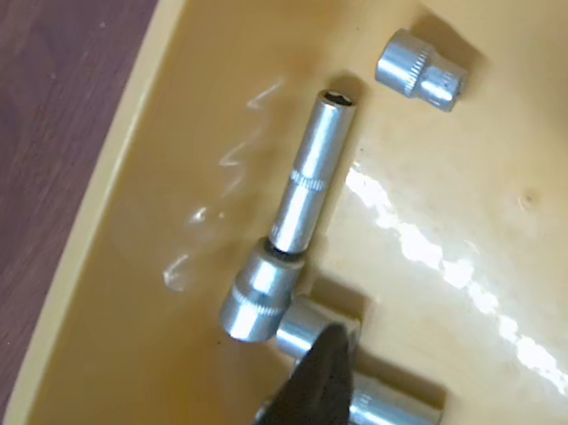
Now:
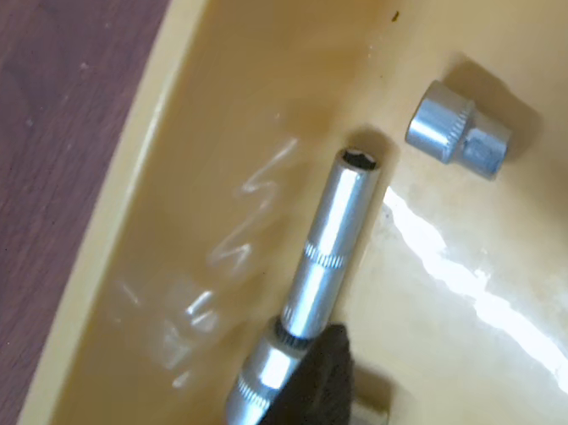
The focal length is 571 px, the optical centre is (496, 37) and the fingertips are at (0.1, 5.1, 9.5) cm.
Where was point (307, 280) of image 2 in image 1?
[292, 201]
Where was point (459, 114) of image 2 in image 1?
[419, 54]
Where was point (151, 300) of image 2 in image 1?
[152, 219]
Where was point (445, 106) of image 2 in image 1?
[408, 49]
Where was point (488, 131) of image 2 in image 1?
[444, 69]
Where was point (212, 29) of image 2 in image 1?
out of view
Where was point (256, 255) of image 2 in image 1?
[248, 181]
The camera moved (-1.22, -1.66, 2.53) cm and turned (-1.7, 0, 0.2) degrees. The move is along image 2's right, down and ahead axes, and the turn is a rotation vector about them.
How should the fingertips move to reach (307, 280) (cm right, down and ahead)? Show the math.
In image 1: (292, 201)
Lens distortion: small
Without the rotation = (292, 201) rotated by (1.7, 0, -0.2) degrees = (294, 184)
Parallax in y = 184 − 280 = -96 px
Pixels from centre = 184 − 37 = 147 px
Depth = (focal length × move down − pixels from centre × move ahead) ÷ parallax = (571 × (-1.66) − 147 × 2.53) ÷ (-96) = (-947.86 − 371.91) ÷ (-96) = -1319.77 ÷ (-96) = 13.7 cm
Right of the camera ≈ -4.6 cm
Down from the camera ≈ 5.5 cm
From the fingertips = (right, down, depth) − fingertips = (-4.6, 5.5, 13.7) − (0.1, 5.1, 9.5) = (-4.7, 0.4, 4.2) cm
Between the fingers? no
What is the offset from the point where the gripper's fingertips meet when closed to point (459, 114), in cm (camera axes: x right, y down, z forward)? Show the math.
In image 1: (419, 54)
Lens distortion: small
Without the rotation = (419, 54) rotated by (1.7, 0, -0.2) degrees = (419, 37)
Parallax in y = 37 − 114 = -77 px
Pixels from centre = 37 − 37 = 0 px
Depth = (focal length × move down − pixels from centre × move ahead) ÷ parallax = (571 × (-1.66) − 0 × 2.53) ÷ (-77) = (-947.86 − 0) ÷ (-77) = -947.86 ÷ (-77) = 12.3 cm
Right of the camera ≈ -0.8 cm
Down from the camera ≈ 1.5 cm
From the fingertips = (right, down, depth) − fingertips = (-0.8, 1.5, 12.3) − (0.1, 5.1, 9.5) = (-0.9, -3.6, 2.8) cm
Between the fingers? no
